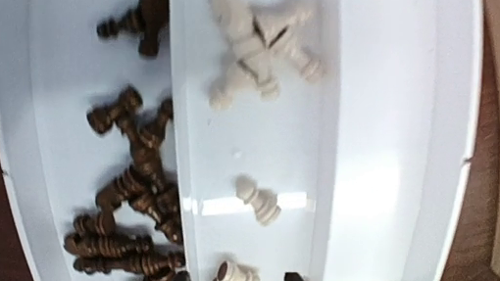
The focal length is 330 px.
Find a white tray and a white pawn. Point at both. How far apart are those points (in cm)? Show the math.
White tray: pixel (362, 151), depth ≈ 19.3 cm
White pawn: pixel (262, 200), depth ≈ 19.8 cm
Difference in the image plane ≈ 6.9 cm
Depth difference = 19.8 − 19.3 = 0.5 cm
Straight-line distance = √(difference in the image plane² + depth difference²) = √(6.9² + 0.5²) = 6.9 cm
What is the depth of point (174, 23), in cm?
15.3
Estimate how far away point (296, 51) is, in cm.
17.0
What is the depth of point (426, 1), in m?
0.175
